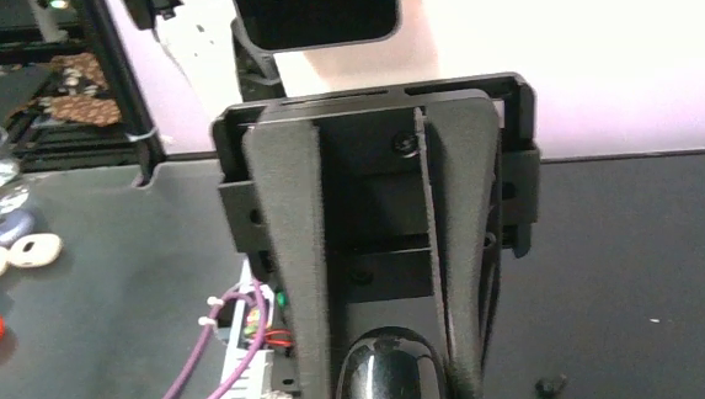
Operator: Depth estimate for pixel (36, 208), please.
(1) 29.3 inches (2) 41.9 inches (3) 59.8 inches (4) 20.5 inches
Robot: 1
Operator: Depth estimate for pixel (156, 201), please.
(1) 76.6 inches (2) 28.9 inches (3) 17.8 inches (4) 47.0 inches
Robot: 2
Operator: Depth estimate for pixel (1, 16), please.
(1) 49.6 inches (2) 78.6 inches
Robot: 1
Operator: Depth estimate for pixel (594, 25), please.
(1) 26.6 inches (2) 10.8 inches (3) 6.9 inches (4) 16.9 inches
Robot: 1
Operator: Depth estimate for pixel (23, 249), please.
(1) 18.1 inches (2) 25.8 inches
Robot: 2
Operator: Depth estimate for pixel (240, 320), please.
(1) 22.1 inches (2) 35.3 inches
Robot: 1
